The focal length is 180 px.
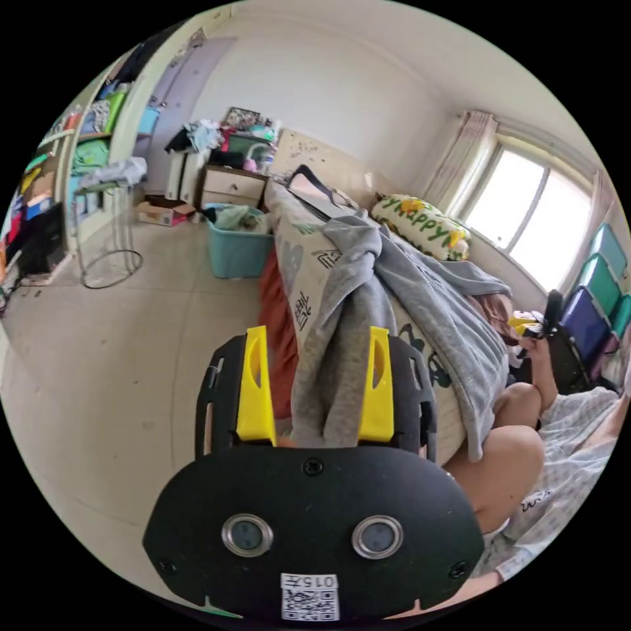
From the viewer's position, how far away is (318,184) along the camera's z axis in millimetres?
1369

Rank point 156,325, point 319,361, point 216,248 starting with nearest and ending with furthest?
point 319,361, point 156,325, point 216,248

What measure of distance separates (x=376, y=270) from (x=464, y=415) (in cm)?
24.9

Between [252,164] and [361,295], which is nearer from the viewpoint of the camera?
[361,295]

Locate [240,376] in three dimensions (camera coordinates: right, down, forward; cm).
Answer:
(-3.6, 2.5, 7.9)

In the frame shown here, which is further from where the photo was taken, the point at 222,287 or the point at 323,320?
the point at 222,287

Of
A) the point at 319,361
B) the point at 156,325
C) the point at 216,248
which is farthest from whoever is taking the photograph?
the point at 216,248

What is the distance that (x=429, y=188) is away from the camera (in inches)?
69.84

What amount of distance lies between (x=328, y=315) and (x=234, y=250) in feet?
2.589

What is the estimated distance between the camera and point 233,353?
3.54 inches

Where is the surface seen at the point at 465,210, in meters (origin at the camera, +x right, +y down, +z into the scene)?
(1.876, -1.417, 1.641)

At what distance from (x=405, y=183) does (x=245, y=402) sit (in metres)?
3.048

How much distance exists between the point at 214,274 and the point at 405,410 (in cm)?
103.0

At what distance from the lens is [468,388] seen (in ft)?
0.502

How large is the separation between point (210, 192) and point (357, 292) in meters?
1.690

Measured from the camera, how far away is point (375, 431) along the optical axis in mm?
61

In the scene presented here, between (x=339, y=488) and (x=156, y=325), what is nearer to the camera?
(x=339, y=488)

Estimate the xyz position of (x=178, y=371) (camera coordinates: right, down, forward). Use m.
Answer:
(-0.460, 0.163, 0.490)

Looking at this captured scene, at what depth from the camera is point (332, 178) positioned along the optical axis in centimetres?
174.7

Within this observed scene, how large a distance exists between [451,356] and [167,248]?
1.396m

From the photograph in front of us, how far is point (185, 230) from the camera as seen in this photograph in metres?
1.089

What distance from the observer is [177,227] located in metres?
1.080

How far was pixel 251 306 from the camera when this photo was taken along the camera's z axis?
82.6cm
